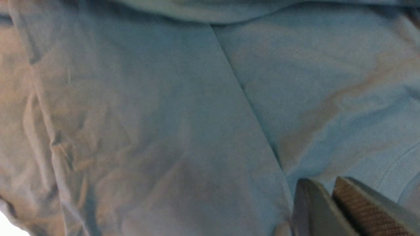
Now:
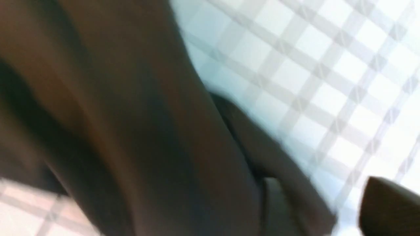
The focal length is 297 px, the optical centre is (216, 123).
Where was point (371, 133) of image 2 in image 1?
out of view
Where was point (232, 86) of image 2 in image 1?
out of view
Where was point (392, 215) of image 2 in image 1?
on the gripper
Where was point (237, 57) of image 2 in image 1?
out of view
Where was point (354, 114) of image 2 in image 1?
out of view
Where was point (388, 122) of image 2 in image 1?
out of view
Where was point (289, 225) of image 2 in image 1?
on the gripper
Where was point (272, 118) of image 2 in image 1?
out of view
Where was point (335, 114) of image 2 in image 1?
out of view
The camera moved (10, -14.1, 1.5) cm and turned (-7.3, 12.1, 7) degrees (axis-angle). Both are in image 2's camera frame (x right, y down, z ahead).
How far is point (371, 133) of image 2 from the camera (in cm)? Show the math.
Match in image 1: out of view, so can't triangulate
Depth by eye ≈ 28.0 cm
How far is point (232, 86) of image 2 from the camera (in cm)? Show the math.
Match in image 1: out of view, so can't triangulate
Depth by eye ≈ 25.4 cm
